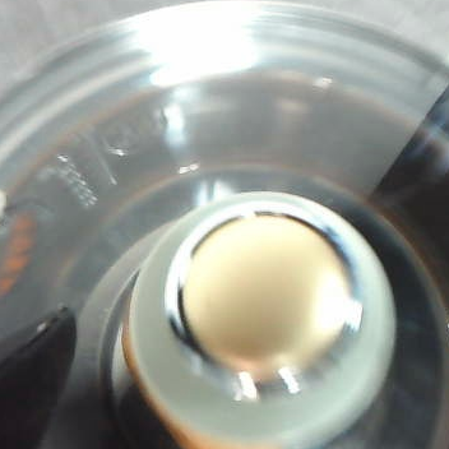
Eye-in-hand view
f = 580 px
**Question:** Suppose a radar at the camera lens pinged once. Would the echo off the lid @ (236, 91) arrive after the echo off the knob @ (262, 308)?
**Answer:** Yes.

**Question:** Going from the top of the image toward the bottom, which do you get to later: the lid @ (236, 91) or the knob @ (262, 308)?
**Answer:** The knob.

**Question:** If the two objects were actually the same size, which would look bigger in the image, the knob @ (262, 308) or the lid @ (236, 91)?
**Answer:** The knob.

